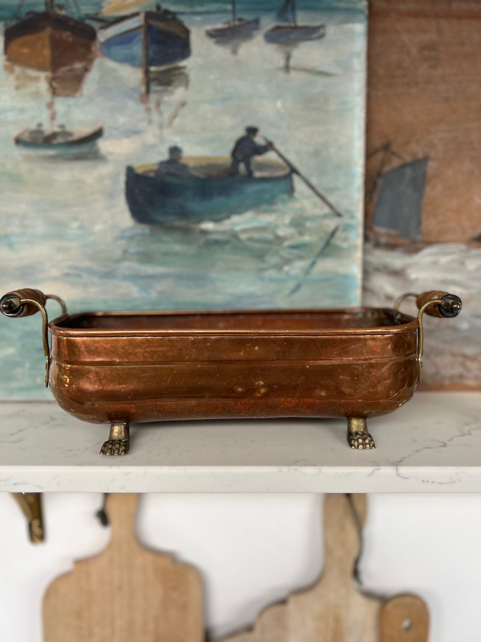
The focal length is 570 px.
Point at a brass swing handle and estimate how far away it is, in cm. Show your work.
Position in the image: (432, 309)
Opposite edges: (417, 382), (441, 291)
Size in pixels = √((441 - 417)² + (382 - 291)²) = 94 px
Physical size ≈ 8.0 cm
Distance from the camera = focal length × physical size / size in pixels = 570 × 8.0 / 94 = 48.5 cm
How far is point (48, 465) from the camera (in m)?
0.48
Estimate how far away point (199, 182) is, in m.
0.61
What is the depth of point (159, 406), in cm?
48.4
